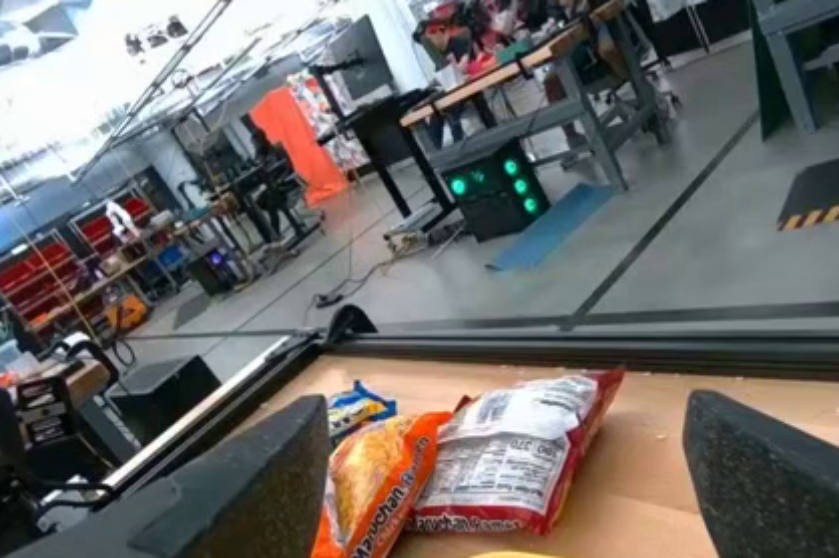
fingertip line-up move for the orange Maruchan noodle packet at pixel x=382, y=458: 2 inches to the left / 7 inches down
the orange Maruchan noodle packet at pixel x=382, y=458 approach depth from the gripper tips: 10 inches
